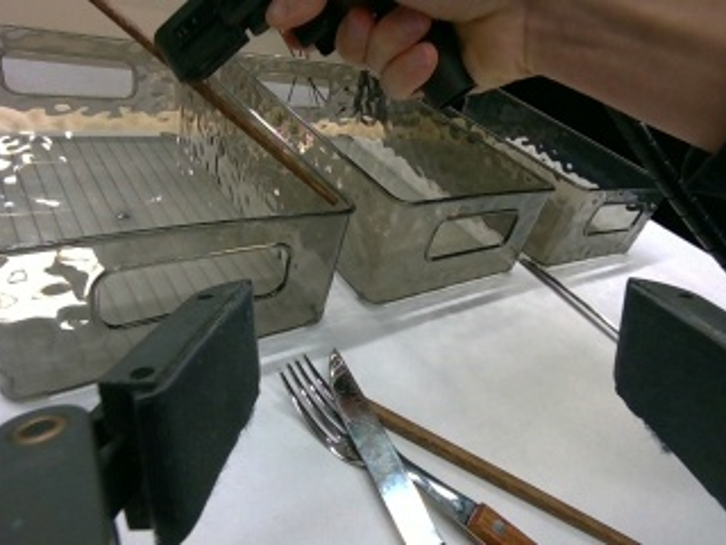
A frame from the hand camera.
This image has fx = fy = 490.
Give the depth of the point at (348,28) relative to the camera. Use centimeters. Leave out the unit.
21.4
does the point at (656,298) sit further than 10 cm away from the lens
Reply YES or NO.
NO
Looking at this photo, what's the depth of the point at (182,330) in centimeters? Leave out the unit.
8.0
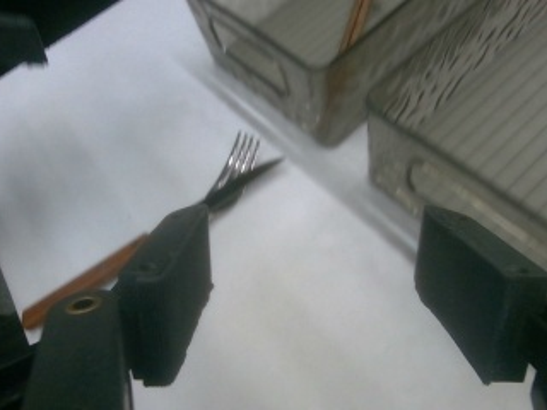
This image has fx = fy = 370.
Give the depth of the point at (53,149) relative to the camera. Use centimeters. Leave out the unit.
32.2
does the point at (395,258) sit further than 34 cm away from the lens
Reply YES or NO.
NO
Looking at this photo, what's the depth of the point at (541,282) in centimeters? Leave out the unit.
6.5
